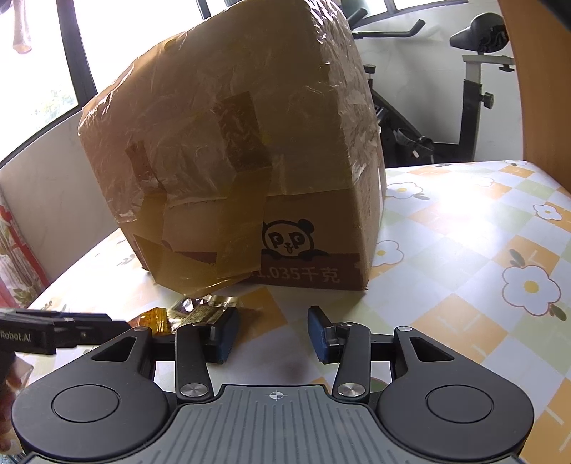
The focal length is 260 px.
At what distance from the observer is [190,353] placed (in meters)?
0.075

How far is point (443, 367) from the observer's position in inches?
2.34

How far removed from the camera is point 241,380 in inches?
6.55

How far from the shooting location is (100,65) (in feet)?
3.053

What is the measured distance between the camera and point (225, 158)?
17.9 centimetres

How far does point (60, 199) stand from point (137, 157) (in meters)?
1.189

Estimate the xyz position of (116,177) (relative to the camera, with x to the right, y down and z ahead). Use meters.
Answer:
(-0.169, -0.078, 0.245)

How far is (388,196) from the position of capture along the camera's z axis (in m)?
0.330

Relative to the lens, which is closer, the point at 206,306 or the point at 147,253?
the point at 147,253

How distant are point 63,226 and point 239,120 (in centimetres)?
133.4

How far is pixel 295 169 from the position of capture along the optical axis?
0.542ft

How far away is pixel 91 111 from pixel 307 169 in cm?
24.4

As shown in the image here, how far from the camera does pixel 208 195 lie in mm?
206

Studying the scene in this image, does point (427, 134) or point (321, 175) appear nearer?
point (321, 175)

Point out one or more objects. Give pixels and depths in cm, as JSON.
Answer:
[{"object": "gold packet", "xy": [203, 311], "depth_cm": 20.8}, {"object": "table", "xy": [464, 250], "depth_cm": 19.8}, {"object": "box", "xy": [243, 150], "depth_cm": 17.0}, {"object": "exercise bike", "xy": [475, 82], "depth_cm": 53.1}]

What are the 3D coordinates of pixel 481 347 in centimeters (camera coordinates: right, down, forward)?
(13.0, 6.1, 12.2)

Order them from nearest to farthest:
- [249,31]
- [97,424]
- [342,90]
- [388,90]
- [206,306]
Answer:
[97,424]
[249,31]
[342,90]
[206,306]
[388,90]

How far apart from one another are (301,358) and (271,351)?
24 millimetres
